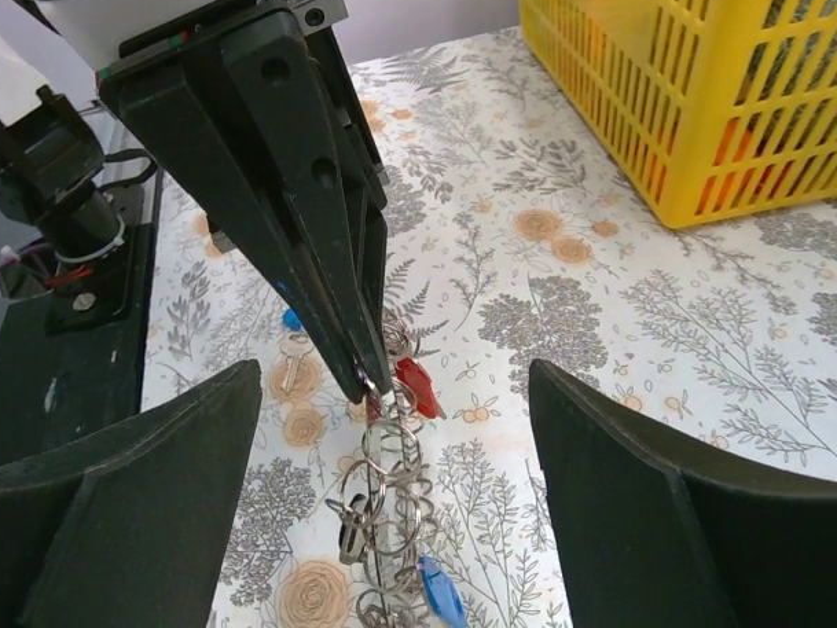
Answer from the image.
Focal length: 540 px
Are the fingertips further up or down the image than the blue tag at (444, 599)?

up

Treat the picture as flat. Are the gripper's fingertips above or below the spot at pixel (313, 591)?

above

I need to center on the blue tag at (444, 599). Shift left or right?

right

